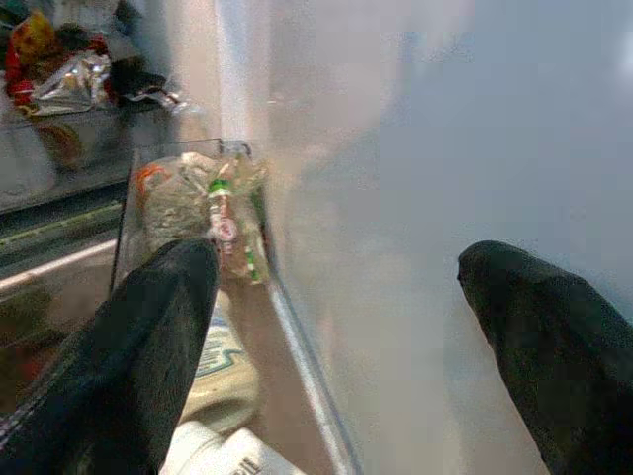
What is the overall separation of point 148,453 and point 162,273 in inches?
1.20

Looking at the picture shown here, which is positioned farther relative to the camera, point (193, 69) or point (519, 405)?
point (193, 69)

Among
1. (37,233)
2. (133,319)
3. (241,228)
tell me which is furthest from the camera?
(37,233)

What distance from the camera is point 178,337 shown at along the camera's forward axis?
0.073 meters

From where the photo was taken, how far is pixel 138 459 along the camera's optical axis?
63mm

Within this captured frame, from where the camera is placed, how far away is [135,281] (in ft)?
0.231

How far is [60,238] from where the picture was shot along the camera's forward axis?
18.61 inches

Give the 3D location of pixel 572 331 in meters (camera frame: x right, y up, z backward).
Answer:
(0.042, -0.016, -0.064)

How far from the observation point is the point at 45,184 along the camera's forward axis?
49.8 cm

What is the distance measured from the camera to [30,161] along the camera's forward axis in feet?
1.566

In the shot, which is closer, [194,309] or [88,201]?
[194,309]

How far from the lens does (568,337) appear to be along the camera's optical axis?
6.4cm

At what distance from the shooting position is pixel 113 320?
0.204 ft

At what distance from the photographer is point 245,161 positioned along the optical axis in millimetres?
379

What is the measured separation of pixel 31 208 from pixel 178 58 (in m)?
0.265

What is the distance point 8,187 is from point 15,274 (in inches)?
5.19

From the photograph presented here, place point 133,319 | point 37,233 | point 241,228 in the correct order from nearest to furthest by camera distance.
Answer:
point 133,319
point 241,228
point 37,233

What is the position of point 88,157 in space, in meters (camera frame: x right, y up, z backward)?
(-0.302, 0.100, -0.524)

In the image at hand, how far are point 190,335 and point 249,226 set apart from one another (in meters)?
0.270

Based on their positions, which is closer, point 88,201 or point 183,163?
point 183,163

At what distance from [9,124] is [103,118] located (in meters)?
0.100

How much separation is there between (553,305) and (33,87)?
0.544 meters

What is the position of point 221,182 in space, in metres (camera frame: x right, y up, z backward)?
(-0.086, 0.046, -0.361)
